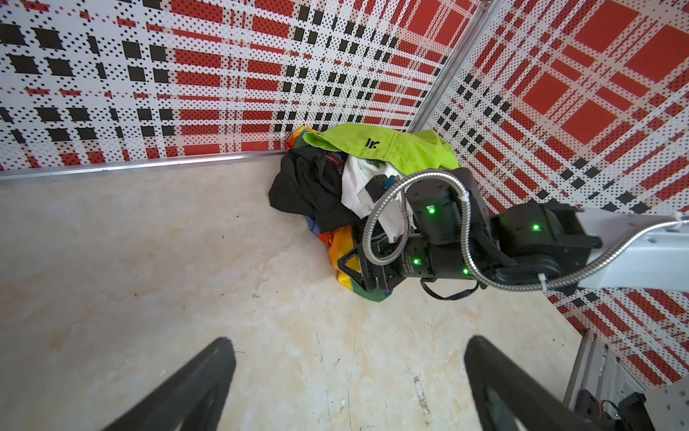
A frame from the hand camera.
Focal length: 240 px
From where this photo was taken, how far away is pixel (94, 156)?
Around 0.418 metres.
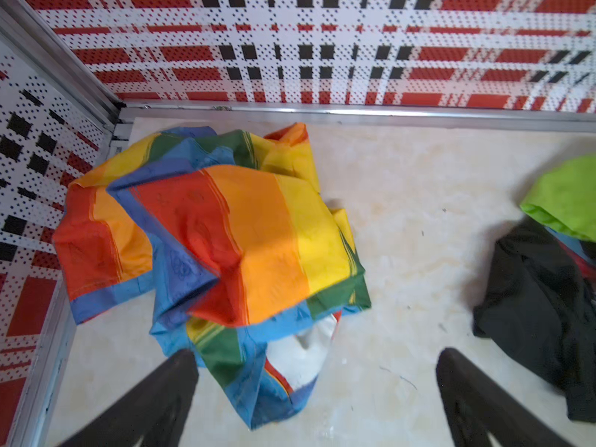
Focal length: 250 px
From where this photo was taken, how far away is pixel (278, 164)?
Around 0.276 metres.
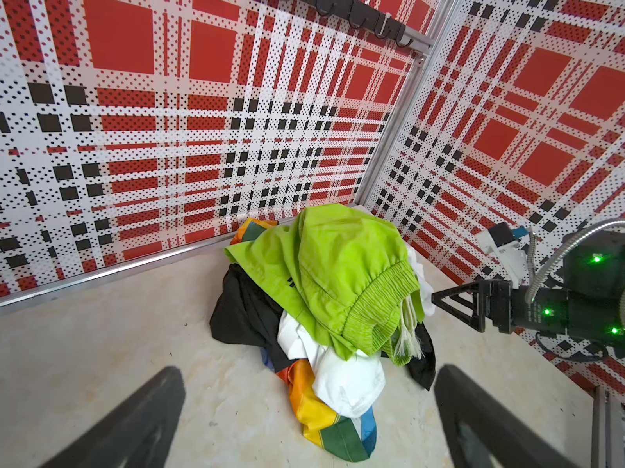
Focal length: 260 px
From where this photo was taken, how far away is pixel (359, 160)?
Around 0.822 metres.
